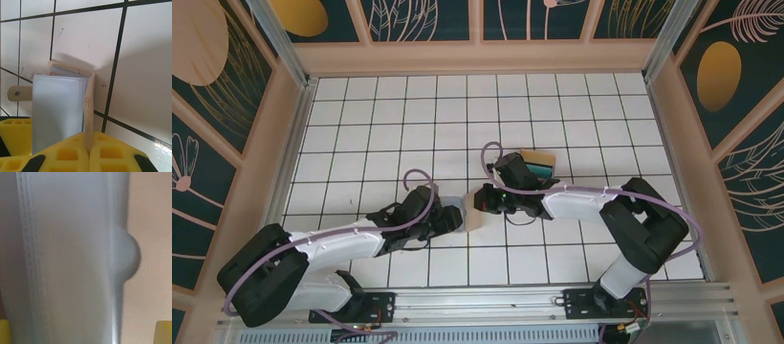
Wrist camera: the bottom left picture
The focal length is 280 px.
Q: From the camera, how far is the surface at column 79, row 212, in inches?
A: Around 3.7 in
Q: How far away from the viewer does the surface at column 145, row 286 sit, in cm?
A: Around 12.9 cm
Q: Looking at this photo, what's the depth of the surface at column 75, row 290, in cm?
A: Around 9.5 cm
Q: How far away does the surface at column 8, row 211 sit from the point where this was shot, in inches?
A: Around 3.3 in
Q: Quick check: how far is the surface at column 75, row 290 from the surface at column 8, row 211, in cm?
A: Around 3.5 cm
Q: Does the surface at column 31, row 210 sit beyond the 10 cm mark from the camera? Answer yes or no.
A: No
